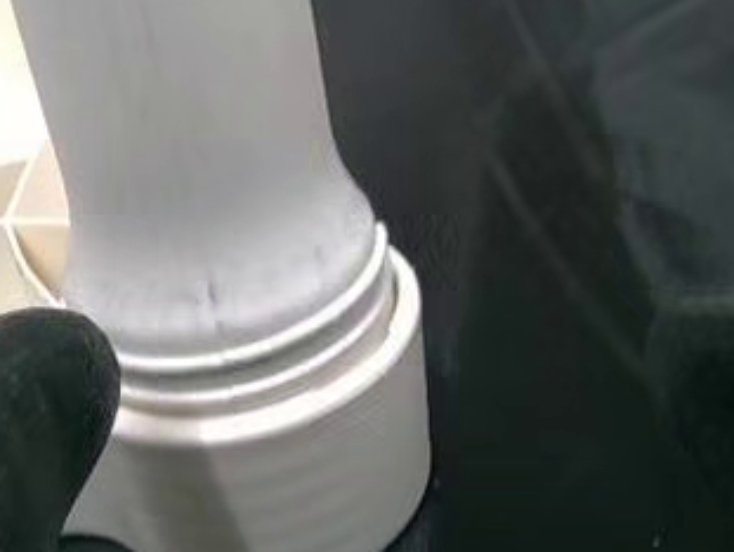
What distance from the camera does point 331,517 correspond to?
136 millimetres

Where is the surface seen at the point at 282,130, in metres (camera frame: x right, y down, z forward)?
(-0.011, -0.018, 0.116)

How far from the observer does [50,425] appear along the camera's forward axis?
0.273ft

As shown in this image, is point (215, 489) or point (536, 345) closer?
point (215, 489)

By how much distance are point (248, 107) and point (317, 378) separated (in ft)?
0.122

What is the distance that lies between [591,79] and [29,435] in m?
0.251

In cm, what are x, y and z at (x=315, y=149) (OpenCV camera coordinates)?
(-0.7, -1.6, 12.2)

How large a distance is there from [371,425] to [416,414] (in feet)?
0.044

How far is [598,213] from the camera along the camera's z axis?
0.767 ft

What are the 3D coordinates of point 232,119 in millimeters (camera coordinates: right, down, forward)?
(-16, -18, 111)

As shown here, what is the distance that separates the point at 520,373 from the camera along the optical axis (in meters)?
0.185

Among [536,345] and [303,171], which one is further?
[536,345]

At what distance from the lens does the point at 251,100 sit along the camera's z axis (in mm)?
111

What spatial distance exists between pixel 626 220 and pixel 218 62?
0.480 feet

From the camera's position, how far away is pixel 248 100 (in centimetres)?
11.1

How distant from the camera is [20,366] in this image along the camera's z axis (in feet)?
0.268

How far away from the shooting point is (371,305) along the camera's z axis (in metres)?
0.129

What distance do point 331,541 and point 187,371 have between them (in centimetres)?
3.6

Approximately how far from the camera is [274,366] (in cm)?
12.3
